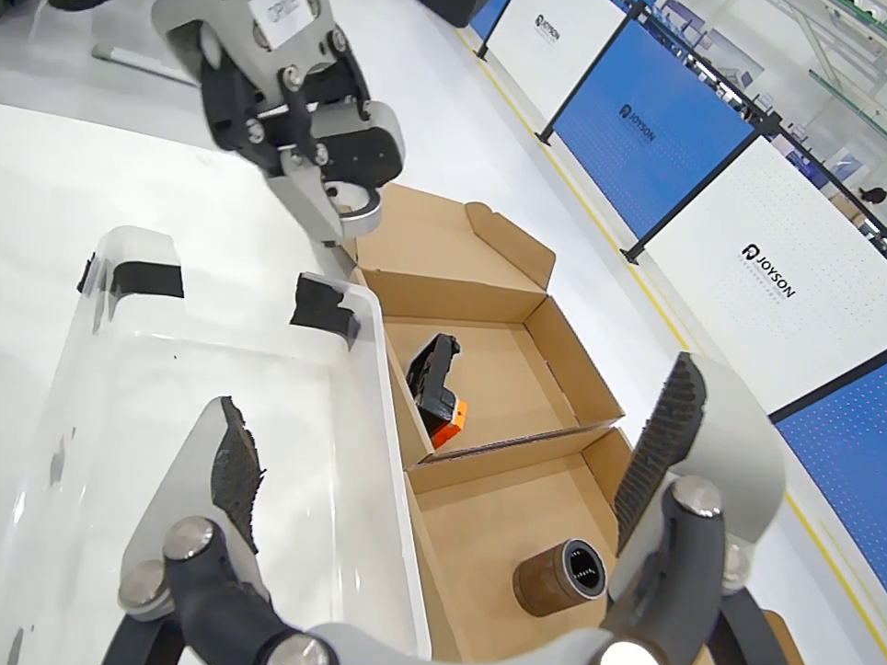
From where this photo was taken, how far away is the cylinder seen at (559, 579)? (Unit: centimeters) Answer in JSON.
Answer:
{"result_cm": 36.5}
Need to know how long the cylinder seen at (559, 579) is before moving on. (Unit: centimeters) Answer in JSON.
Answer:
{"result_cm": 8.3}
